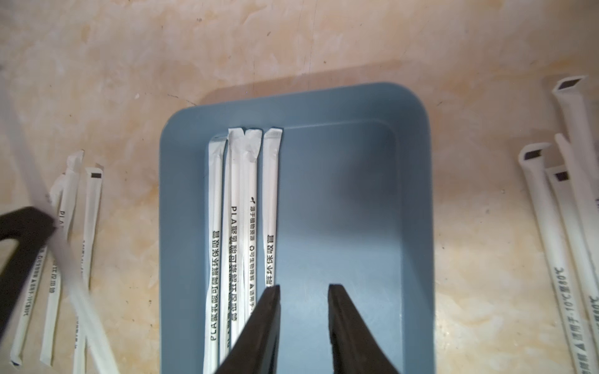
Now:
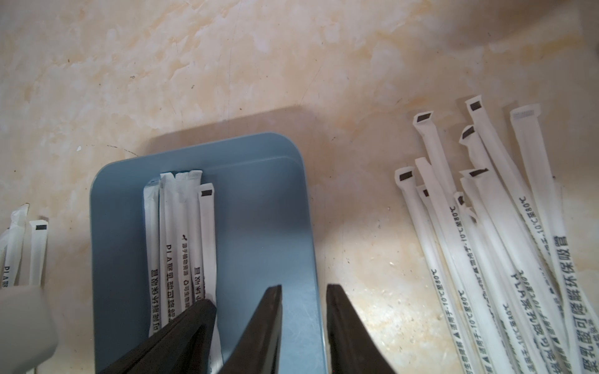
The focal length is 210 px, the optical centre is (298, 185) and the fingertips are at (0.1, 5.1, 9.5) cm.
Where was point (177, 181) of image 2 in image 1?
[247, 138]
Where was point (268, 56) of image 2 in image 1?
[364, 1]
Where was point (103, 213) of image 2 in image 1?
[169, 164]
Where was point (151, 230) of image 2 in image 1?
[214, 189]
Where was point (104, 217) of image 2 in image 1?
[170, 169]
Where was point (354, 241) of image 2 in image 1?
[453, 225]
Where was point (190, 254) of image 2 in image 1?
[259, 218]
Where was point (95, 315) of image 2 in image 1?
[160, 269]
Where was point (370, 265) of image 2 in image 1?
[470, 253]
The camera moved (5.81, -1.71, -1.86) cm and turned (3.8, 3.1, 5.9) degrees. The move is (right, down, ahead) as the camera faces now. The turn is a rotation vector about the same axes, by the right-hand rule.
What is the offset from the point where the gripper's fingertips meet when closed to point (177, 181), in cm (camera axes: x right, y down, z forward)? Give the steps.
Match in image 1: (247, 138)
Lens distortion: small
Corrected for the turn = (247, 138) rotated by (-3.8, -3.1, -5.9) degrees = (232, 158)
Shift in x = 232 - 177 = 55 px
Pixels from centre = 232 - 298 = -66 px
Depth = (focal length * move right - pixels from centre * move ahead) / shift = (210 * 5.81 - (-66) * (-1.86)) / 55 = (1220.1 - 122.76) / 55 = 1097.34 / 55 = 20.0 cm
Right of the camera = (x - centre x) * depth / focal length = (177 - 298) * 20.0 / 210 = -11.5 cm
Down from the camera = (y - centre y) * depth / focal length = (181 - 185) * 20.0 / 210 = -0.4 cm
Offset = (right, down, depth) - fingertips = (-11.5, -0.4, 20.0) - (0.1, 5.1, 9.5) = (-11.6, -5.5, 10.5) cm
Between the fingers? no
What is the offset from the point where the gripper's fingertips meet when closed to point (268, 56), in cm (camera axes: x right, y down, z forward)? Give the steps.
Match in image 1: (364, 1)
Lens distortion: small
Corrected for the turn = (364, 1) rotated by (-3.8, -3.1, -5.9) degrees = (331, 22)
Shift in x = 331 - 268 = 63 px
Pixels from centre = 331 - 298 = 33 px
Depth = (focal length * move right - pixels from centre * move ahead) / shift = (210 * 5.81 - 33 * (-1.86)) / 63 = (1220.1 - (-61.38)) / 63 = 1281.48 / 63 = 20.3 cm
Right of the camera: about -2.9 cm
Down from the camera: about -11.6 cm
Offset = (right, down, depth) - fingertips = (-2.9, -11.6, 20.3) - (0.1, 5.1, 9.5) = (-3.0, -16.7, 10.8) cm
Between the fingers? no
